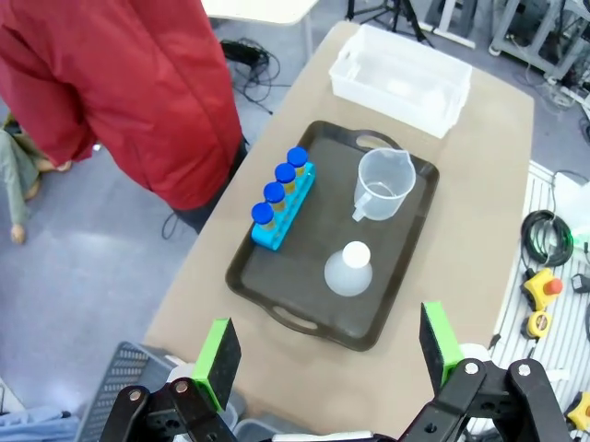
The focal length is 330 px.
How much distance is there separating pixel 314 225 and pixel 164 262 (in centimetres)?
118.4

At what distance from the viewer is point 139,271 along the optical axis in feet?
5.124

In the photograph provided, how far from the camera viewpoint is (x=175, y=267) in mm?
1556

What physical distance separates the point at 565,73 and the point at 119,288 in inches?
129.43

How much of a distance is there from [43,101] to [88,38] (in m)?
0.139

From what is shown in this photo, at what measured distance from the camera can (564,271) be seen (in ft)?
2.234

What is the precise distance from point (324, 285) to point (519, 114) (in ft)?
2.181

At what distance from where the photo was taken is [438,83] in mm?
725

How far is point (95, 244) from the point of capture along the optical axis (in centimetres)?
163.1

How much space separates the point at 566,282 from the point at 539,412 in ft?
2.923

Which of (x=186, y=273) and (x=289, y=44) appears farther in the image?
(x=289, y=44)

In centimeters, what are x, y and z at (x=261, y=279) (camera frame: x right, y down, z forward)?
(-6.6, 9.7, 59.8)

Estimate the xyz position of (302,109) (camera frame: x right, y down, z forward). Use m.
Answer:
(0.011, -0.263, 0.723)

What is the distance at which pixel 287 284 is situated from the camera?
59.2cm

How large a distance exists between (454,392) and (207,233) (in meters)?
0.600

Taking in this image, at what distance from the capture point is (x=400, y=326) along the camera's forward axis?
21.99 inches

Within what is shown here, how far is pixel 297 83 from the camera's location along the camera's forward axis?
0.751m

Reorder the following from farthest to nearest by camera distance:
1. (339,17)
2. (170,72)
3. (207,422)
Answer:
(339,17) > (170,72) > (207,422)

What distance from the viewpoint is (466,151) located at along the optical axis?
0.668 meters

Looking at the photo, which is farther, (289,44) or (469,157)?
(289,44)

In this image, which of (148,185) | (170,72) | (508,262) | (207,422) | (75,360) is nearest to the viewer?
(207,422)

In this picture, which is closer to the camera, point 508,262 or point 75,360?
point 508,262

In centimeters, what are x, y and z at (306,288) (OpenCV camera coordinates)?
(1.5, 11.1, 58.7)
